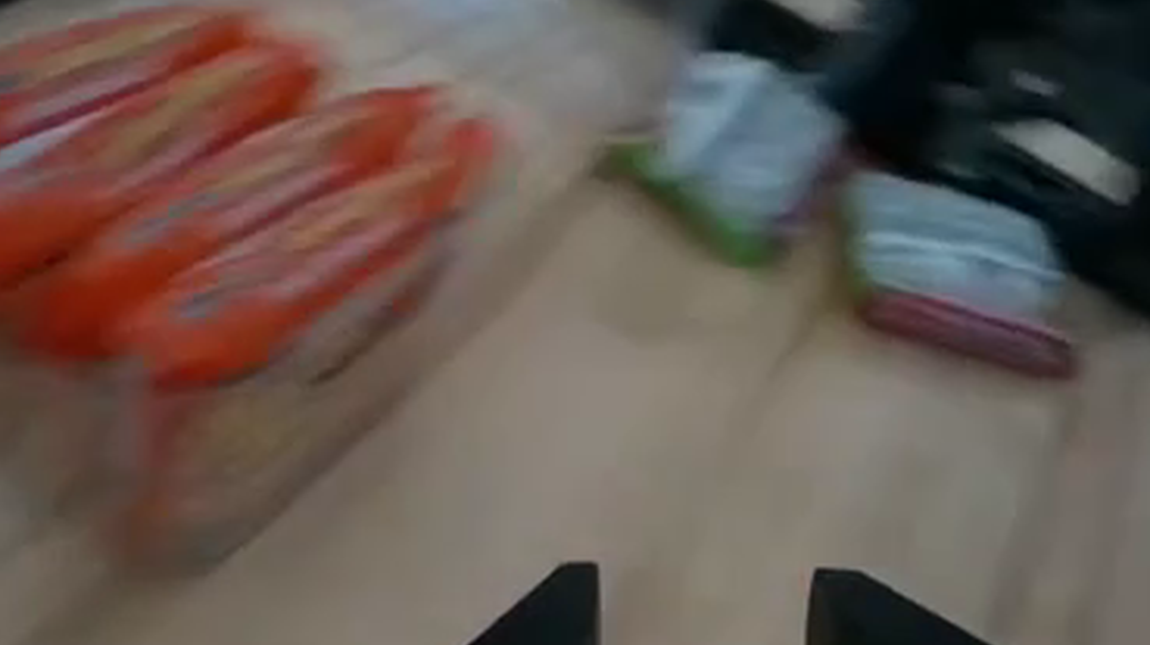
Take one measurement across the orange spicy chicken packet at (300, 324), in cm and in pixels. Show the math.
Physical span: about 15.2 cm
Edges: (126, 484), (494, 148)
Span in pixels = sqrt((494 - 126)^2 + (484 - 148)^2) = 498 px
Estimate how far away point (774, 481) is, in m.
0.441
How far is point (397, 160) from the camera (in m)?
0.314
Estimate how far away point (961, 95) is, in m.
0.626
